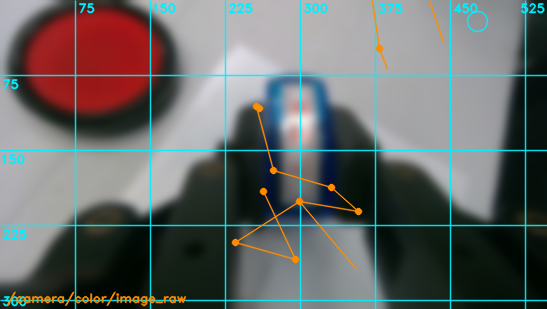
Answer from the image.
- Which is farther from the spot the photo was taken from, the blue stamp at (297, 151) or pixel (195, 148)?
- Pixel (195, 148).
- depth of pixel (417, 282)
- ~5.4 centimetres.
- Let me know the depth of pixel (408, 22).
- ~18.1 centimetres.
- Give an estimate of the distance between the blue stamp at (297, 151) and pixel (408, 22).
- ~15.7 centimetres.
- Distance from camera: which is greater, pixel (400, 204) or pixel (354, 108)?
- Pixel (354, 108).
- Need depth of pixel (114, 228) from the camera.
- ~5.6 centimetres.
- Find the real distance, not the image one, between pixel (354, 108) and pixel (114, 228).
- ~13.0 centimetres.
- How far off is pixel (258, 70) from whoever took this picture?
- ~15.1 centimetres.
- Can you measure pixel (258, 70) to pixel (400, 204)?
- ~11.2 centimetres.
